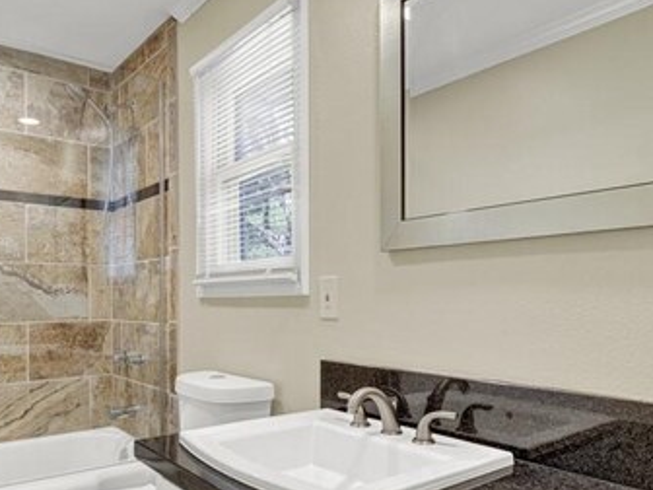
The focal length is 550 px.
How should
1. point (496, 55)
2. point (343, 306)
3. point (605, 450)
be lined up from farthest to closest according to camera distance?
point (343, 306) → point (496, 55) → point (605, 450)

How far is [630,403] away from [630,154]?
457 mm

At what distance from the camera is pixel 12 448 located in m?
2.62

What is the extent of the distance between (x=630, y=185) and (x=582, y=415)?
17.3 inches

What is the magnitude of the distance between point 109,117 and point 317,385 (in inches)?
88.6

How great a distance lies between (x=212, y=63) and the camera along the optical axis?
91.6 inches

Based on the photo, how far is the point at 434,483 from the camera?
0.93 metres

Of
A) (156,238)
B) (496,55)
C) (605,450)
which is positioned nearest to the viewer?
(605,450)

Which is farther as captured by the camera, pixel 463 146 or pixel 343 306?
pixel 343 306

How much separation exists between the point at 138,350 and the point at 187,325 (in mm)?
524

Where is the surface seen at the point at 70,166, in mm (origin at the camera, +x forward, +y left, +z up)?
(3104, 1440, 429)

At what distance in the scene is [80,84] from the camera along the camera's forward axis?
3.19m

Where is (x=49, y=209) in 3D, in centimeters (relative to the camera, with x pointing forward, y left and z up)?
(301, 153, 19)

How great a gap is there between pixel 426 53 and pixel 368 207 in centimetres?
42

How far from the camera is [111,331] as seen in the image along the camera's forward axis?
306 cm

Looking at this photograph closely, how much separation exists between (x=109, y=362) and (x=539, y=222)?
2.65 metres

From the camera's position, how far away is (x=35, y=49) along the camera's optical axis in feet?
9.81

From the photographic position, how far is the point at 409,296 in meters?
1.45

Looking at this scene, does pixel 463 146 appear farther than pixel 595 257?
Yes

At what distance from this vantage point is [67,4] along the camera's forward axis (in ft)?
8.50

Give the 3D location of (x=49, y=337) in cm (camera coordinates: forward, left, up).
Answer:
(293, 152, -51)

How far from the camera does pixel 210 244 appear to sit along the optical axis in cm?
232

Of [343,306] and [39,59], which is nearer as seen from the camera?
[343,306]
